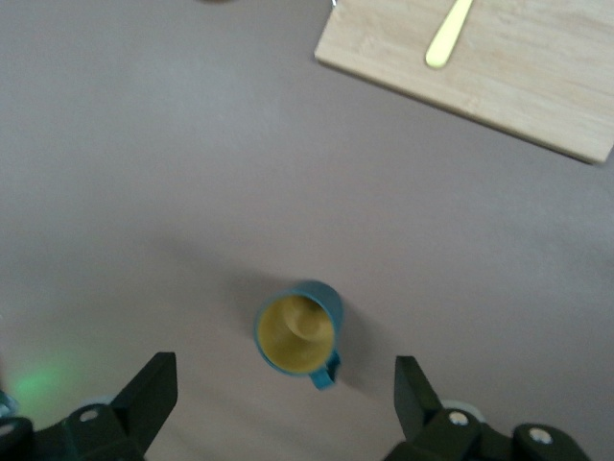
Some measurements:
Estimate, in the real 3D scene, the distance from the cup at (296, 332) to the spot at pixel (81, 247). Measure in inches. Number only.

13.0

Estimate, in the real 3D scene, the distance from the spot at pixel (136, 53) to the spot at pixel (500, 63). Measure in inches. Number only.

17.6

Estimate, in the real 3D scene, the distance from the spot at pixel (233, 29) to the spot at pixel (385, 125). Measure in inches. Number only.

8.9

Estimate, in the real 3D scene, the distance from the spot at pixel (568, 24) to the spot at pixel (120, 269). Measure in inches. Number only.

23.6

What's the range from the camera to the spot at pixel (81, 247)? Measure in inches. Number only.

20.3

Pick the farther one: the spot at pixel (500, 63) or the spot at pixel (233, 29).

spot at pixel (233, 29)

